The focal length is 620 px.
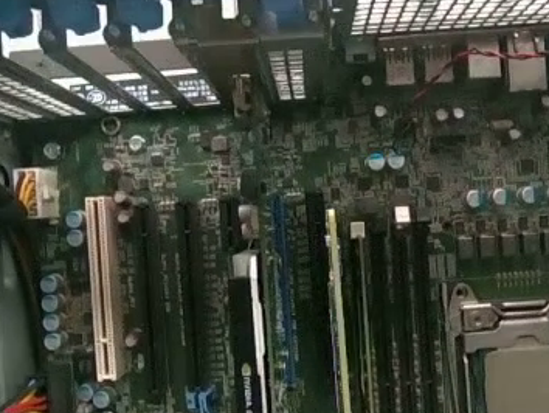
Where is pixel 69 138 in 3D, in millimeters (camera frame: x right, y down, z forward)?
(-99, -33, 305)

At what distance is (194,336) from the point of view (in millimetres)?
291

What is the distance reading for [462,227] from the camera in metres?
0.29

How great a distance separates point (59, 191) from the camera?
0.998ft

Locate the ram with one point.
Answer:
(341, 336)

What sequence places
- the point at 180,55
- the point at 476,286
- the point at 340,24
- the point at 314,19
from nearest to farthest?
the point at 314,19
the point at 180,55
the point at 340,24
the point at 476,286

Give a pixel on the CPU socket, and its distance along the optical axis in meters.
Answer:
(529, 388), 0.282 meters

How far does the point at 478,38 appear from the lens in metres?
0.27

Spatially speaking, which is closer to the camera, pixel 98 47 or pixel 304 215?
pixel 98 47

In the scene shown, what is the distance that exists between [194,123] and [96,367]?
0.413 feet

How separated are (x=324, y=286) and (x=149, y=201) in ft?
0.31

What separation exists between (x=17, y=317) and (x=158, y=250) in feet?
0.24

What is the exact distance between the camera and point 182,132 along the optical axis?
11.93 inches

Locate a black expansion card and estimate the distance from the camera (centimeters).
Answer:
(250, 373), 22.7 centimeters

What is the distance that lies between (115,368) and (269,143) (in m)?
0.13

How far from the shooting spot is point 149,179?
303 millimetres

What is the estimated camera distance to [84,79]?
0.23 m

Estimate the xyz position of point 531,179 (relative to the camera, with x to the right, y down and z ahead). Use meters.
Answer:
(0.125, -0.013, 0.292)

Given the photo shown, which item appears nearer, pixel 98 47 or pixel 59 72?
pixel 98 47

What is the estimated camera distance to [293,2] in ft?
0.59
